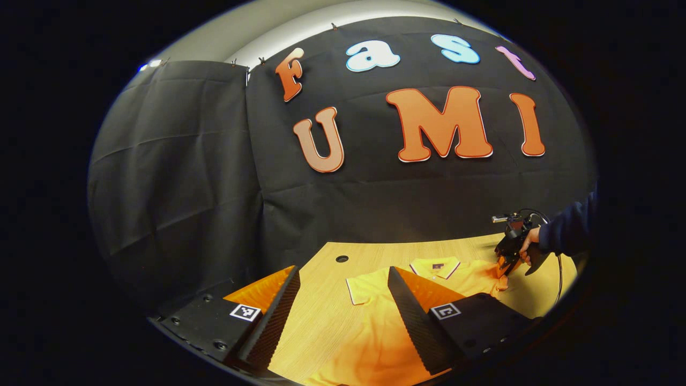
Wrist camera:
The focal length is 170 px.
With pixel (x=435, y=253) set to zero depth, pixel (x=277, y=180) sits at 258 mm.
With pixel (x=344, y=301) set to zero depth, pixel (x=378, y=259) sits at 223 mm.
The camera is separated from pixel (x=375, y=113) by 619 mm.
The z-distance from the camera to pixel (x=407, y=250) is 691 mm.
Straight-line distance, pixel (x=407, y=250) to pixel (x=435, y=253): 135 mm.
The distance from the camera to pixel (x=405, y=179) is 665 mm.
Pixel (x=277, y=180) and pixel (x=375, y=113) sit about 606 mm from each other.
